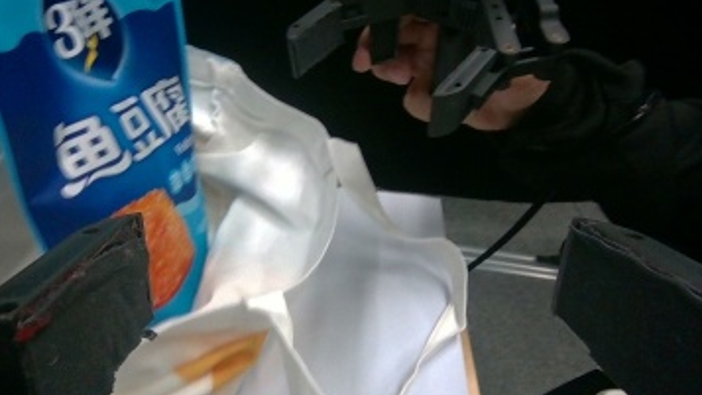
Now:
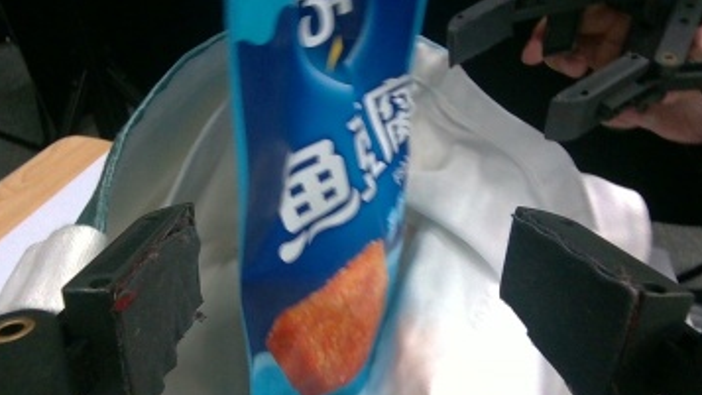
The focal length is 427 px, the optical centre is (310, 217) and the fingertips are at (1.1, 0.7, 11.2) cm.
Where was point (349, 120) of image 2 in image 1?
[112, 105]
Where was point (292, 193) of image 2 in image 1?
[70, 152]
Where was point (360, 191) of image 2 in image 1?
[133, 152]
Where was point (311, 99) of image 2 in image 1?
[74, 91]
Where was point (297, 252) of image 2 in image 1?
[77, 191]
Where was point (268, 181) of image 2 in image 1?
[37, 142]
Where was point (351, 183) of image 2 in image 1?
[121, 146]
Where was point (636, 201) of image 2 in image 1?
[355, 150]
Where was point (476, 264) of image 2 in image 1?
[274, 218]
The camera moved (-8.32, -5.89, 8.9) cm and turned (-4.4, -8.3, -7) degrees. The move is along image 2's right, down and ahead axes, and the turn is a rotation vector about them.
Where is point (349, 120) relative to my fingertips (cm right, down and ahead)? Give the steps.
Same point in image 1: (112, 105)
Lens distortion: small
Corrected for the turn = (112, 105) rotated by (4.4, 8.3, 7) degrees = (195, 57)
Shift in x = 195 − 349 = -154 px
Pixels from centre = 195 − 310 = -115 px
Depth = (focal length × move right − pixels from centre × move ahead) / shift = (427 × (-8.32) − (-115) × 8.9) / (-154) = (-3552.64 − (-1023.5)) / (-154) = -2529.14 / (-154) = 16.4 cm
Right of the camera = (x − centre x) × depth / focal length = (349 − 310) × 16.4 / 427 = 1.5 cm
Down from the camera = (y − centre y) × depth / focal length = (120 − 217) × 16.4 / 427 = -3.7 cm
From the fingertips = (right, down, depth) − fingertips = (1.5, -3.7, 16.4) − (1.1, 0.7, 11.2) = (0.4, -4.4, 5.2) cm
Would the fingertips close on that exact spot? no
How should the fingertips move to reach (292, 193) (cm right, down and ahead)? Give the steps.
Same point in image 1: (70, 152)
Lens distortion: small
Corrected for the turn = (70, 152) rotated by (4.4, 8.3, 7) degrees = (153, 100)
Shift in x = 153 − 292 = -139 px
Pixels from centre = 153 − 310 = -157 px
Depth = (focal length × move right − pixels from centre × move ahead) / shift = (427 × (-8.32) − (-157) × 8.9) / (-139) = (-3552.64 − (-1397.3)) / (-139) = -2155.34 / (-139) = 15.5 cm
Right of the camera = (x − centre x) × depth / focal length = (292 − 310) × 15.5 / 427 = -0.7 cm
Down from the camera = (y − centre y) × depth / focal length = (193 − 217) × 15.5 / 427 = -0.9 cm
From the fingertips = (right, down, depth) − fingertips = (-0.7, -0.9, 15.5) − (1.1, 0.7, 11.2) = (-1.8, -1.6, 4.3) cm
Would the fingertips close on that exact spot? no
